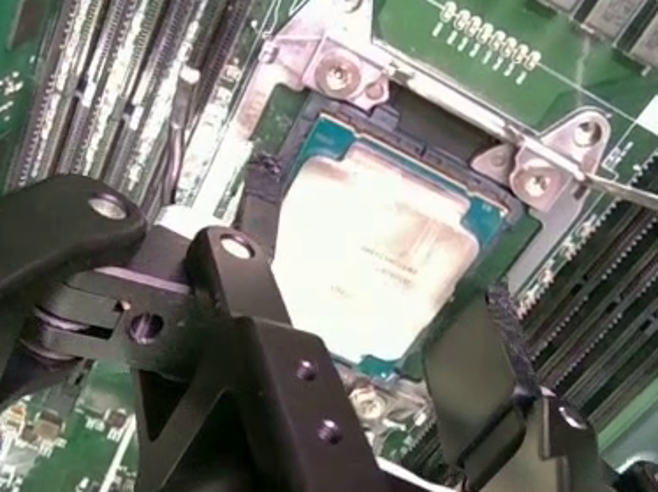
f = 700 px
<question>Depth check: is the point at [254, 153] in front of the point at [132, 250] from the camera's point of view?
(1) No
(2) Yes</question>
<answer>1</answer>
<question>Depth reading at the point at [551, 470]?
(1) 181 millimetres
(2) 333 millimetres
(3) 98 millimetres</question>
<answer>3</answer>
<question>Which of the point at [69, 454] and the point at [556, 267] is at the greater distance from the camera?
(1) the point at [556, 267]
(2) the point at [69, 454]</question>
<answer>2</answer>
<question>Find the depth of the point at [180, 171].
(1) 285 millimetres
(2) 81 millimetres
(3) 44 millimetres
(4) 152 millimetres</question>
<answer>4</answer>
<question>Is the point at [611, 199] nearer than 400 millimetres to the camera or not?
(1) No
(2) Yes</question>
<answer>2</answer>
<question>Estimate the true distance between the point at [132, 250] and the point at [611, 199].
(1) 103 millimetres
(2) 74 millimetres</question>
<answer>1</answer>
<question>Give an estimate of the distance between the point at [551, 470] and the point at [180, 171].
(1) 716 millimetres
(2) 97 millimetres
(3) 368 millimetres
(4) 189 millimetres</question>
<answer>2</answer>
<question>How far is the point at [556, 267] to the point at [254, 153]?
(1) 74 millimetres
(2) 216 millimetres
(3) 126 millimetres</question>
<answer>1</answer>
